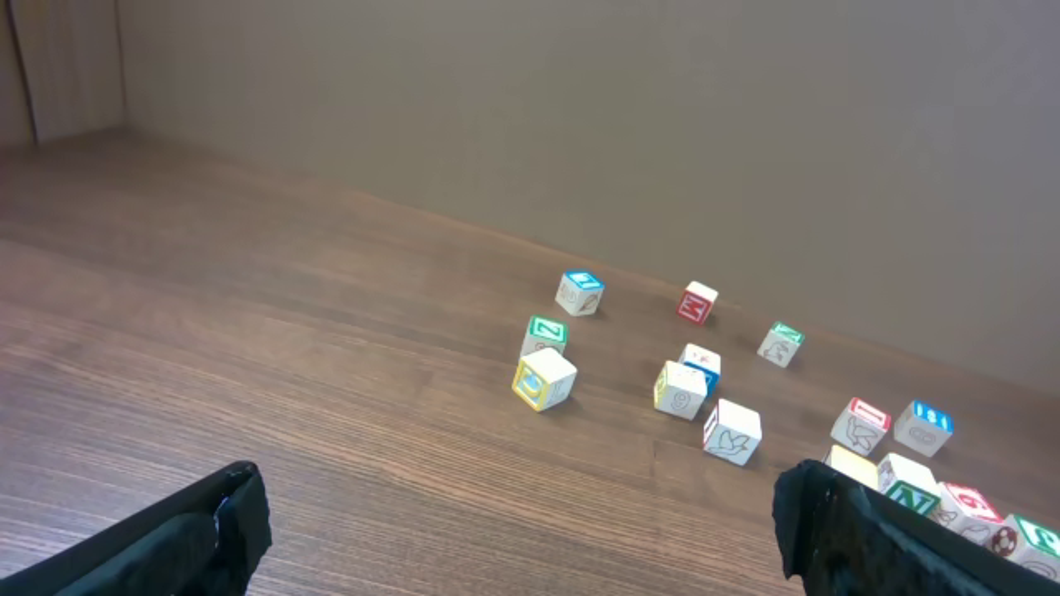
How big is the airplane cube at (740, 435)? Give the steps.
Physical size ≈ 3.6 cm
Edge pixels: (708, 422), (758, 443)
Size in pixels = √((758 - 708)² + (443 - 422)²) = 54 px
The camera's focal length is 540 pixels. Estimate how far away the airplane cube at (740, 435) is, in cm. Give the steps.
Depth = focal length × physical size / size in pixels = 540 × 3.6 / 54 = 36.0 cm
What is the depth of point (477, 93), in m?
0.564
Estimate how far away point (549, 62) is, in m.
0.540
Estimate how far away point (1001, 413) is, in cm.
56.5
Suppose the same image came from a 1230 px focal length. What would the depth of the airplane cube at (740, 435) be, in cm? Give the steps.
Depth = focal length × physical size / size in pixels = 1230 × 3.6 / 54 = 82.0 cm
